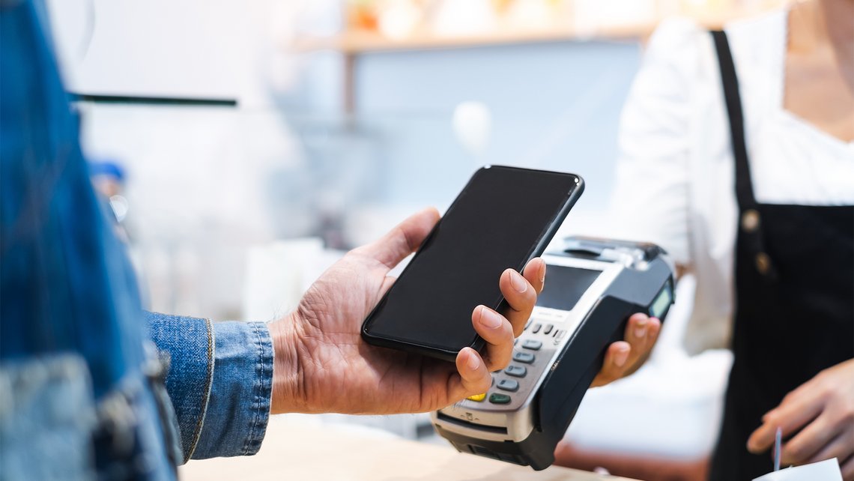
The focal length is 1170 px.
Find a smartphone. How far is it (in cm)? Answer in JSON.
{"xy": [471, 260], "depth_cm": 71.6}
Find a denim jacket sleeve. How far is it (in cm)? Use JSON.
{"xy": [216, 383], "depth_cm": 68.7}
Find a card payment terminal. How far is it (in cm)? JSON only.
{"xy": [559, 349], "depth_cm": 70.8}
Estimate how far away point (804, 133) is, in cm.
92.4
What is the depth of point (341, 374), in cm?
72.5
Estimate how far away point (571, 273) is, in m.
0.761
